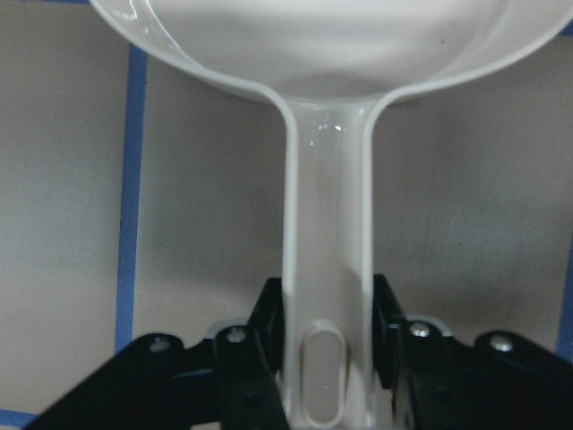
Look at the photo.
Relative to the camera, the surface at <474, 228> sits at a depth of 21.6 cm.
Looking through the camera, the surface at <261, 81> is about 20.2 cm away.
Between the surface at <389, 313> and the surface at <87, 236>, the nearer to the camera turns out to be the surface at <389, 313>.
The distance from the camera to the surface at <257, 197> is 22.0 cm.
